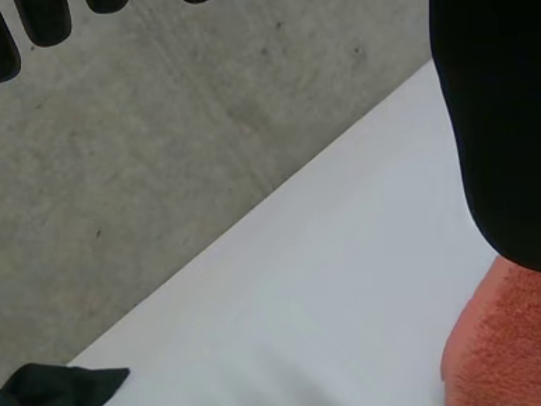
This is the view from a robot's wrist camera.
What's the camera depth reading for the surface at 199,221?

697 mm

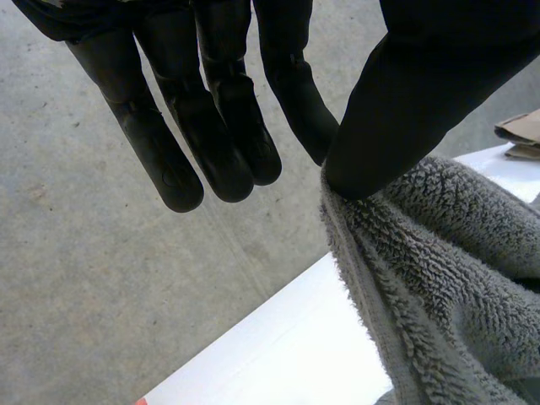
What's the camera depth reading for the surface at 486,175?

671 mm

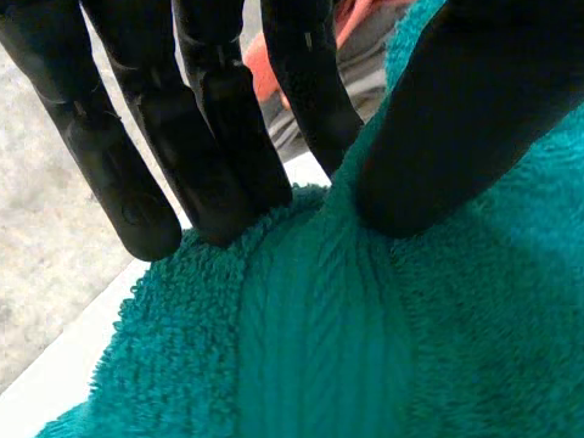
What's the camera depth reading for the surface at 363,108?

458 mm

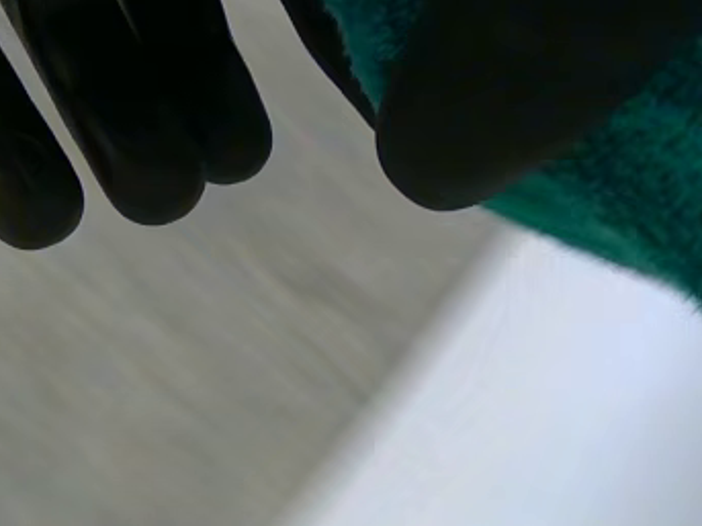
What's the camera depth reading for the surface at 277,66?

643 mm

